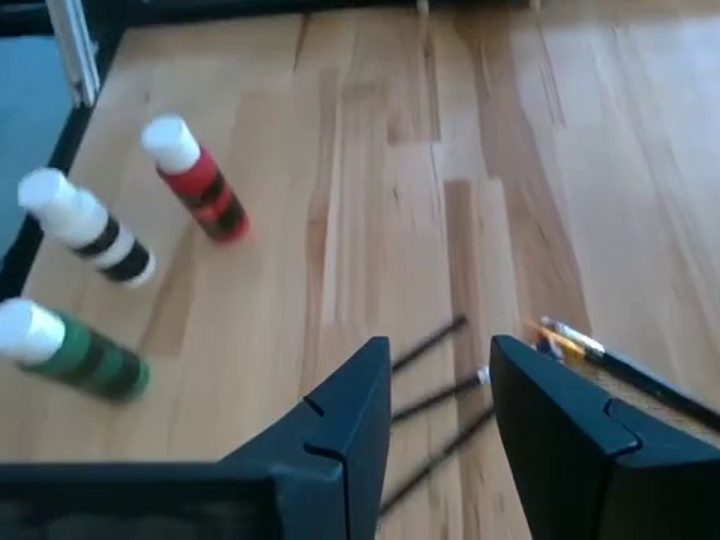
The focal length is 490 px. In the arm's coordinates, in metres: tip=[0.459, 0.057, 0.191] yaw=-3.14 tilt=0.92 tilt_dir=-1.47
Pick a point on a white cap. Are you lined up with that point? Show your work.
White cap: pixel (21, 332)
Spot straight below the gripper: (465, 481)
Error right in the image ≈ -0.203 m
Error up in the image ≈ 0.052 m
Image right, in the arm's axes = (cos(yaw), sin(yaw)) = (cos(-3.14), sin(-3.14)) = (-1.000, -0.002)
Image up, in the arm's axes = (-sin(yaw), cos(yaw)) = (0.002, -1.000)
Move = error right * image right + error up * image up = -0.203 * (-1.000, -0.002) + 0.052 * (0.002, -1.000) = (0.203, -0.052) m
New position = tip + move = (0.459, 0.057) + (0.203, -0.052) = (0.662, 0.005) m
Length of the move = sqrt(0.203^2 + (-0.052)^2) = 0.210 m
Lined up (within 0.02 m)? 0.210 >= 0.02, so no
